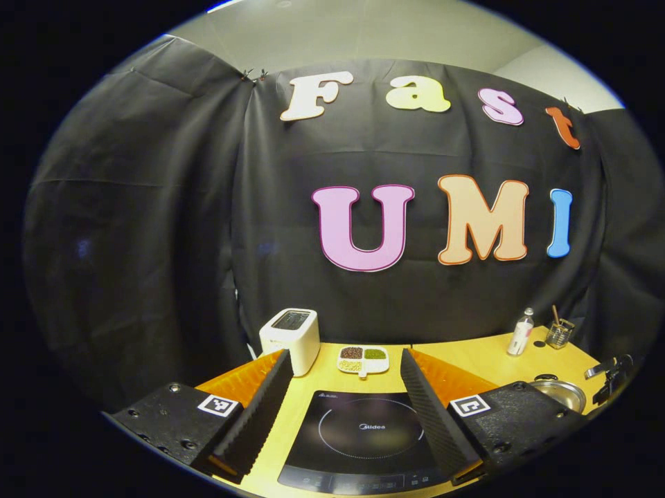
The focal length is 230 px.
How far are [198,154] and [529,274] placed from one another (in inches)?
48.37

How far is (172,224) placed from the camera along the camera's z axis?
1.792 feet

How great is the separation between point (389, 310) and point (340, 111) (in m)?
0.794

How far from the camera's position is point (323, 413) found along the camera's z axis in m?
0.343

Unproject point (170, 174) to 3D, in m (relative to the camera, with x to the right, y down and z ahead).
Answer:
(-0.501, -0.259, 0.506)

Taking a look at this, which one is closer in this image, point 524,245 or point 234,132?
point 524,245

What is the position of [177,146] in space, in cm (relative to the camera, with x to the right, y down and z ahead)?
(-50.0, -37.3, 50.4)

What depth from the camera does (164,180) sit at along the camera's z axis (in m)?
0.492

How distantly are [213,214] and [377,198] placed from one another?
0.572 metres

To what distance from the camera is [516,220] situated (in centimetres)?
51.5

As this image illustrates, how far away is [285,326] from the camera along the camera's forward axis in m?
0.572

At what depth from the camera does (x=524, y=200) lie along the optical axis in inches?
19.44

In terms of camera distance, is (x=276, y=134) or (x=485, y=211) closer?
(x=485, y=211)

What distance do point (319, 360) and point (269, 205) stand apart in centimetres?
61.3

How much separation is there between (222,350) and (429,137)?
1150 mm

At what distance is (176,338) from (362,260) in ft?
2.258

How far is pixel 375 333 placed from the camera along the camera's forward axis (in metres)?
0.700

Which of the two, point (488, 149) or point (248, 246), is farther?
point (248, 246)

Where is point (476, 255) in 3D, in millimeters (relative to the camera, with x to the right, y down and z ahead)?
(438, 21, 574)

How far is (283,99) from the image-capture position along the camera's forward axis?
2.303 ft

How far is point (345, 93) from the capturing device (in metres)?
0.627
